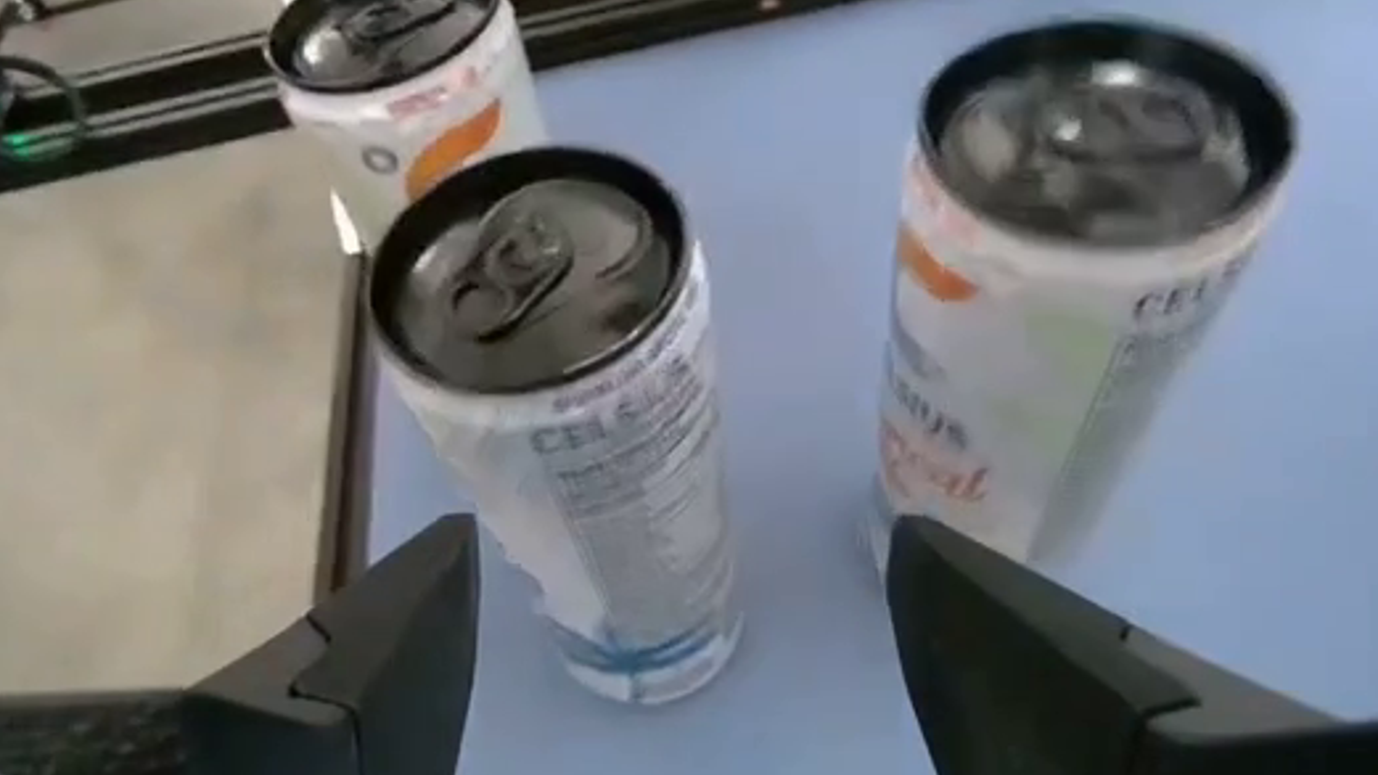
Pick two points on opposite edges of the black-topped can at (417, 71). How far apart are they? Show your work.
Real size: about 5.2 cm
Opposite edges: (312, 133), (511, 16)
Size in the image = sqrt((511 - 312)^2 + (133 - 16)^2) = 231 px
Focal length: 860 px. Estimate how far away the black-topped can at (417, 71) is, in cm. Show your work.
Distance from the camera = focal length * real size / size in the image = 860 * 5.2 / 231 = 19.4 cm
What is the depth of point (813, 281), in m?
0.33
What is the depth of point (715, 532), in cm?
19.1
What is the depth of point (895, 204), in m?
0.35
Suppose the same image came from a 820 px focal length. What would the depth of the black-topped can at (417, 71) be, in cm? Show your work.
Distance from the camera = focal length * real size / size in the image = 820 * 5.2 / 231 = 18.5 cm
